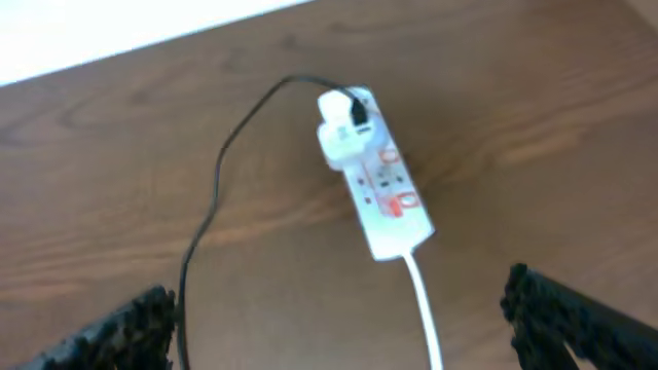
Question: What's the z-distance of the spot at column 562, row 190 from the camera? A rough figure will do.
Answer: approx. 35 centimeters

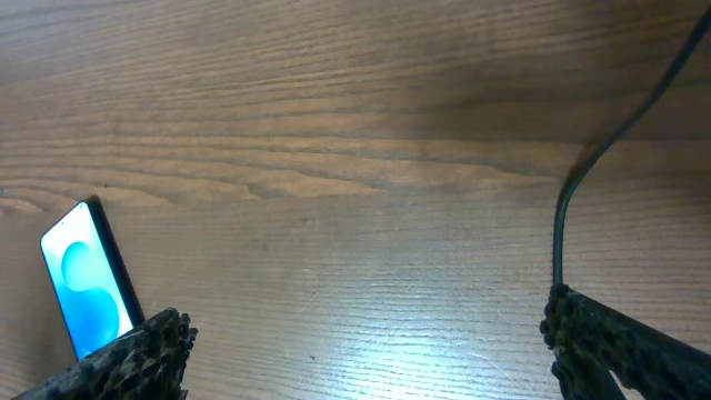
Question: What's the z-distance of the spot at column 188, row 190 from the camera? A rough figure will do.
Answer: approx. 29 centimeters

